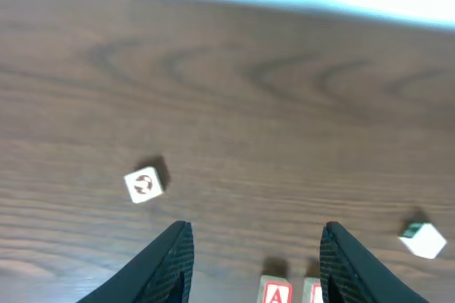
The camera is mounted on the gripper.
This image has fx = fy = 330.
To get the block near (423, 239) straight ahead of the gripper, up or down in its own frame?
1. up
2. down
2. down

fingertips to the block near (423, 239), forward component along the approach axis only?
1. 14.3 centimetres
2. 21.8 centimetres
2. 21.8 centimetres

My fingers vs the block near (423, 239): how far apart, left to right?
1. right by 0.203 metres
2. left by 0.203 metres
1. right by 0.203 metres

